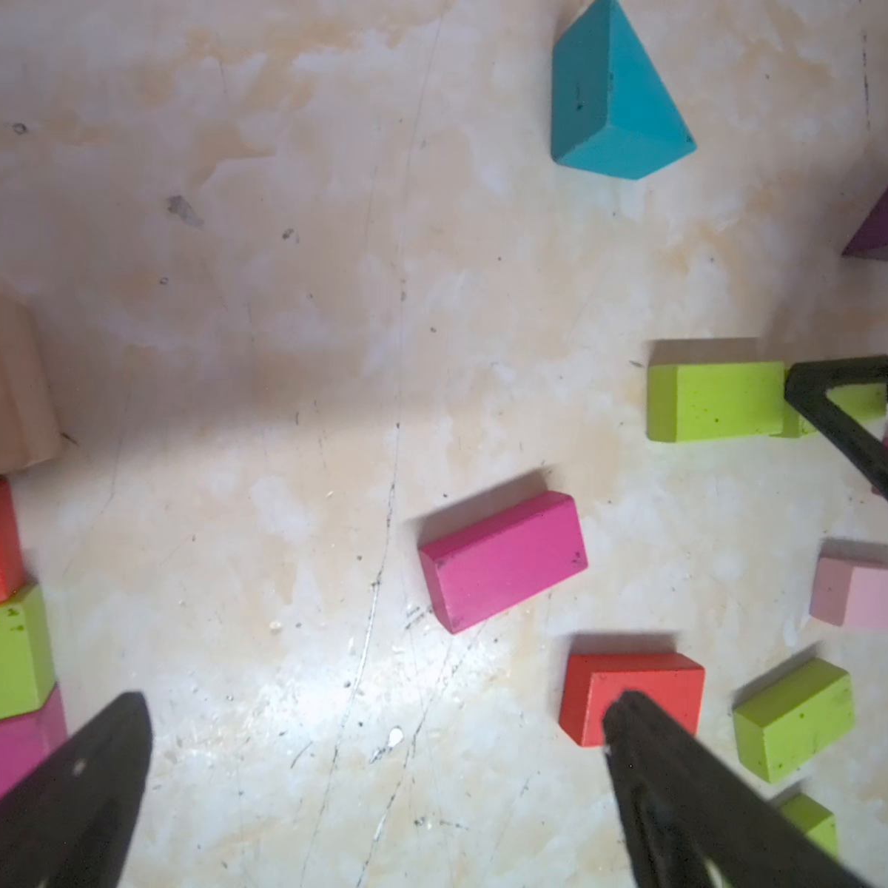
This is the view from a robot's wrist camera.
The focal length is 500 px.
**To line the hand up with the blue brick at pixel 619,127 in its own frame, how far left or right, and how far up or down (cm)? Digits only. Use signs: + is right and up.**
+8.0, +9.9

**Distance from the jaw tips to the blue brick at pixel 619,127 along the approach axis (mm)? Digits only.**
129

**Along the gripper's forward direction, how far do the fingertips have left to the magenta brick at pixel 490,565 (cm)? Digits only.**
7.7

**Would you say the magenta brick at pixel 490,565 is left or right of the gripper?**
right

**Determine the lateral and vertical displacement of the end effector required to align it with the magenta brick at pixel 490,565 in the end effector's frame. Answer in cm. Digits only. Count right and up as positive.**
+4.0, -3.0

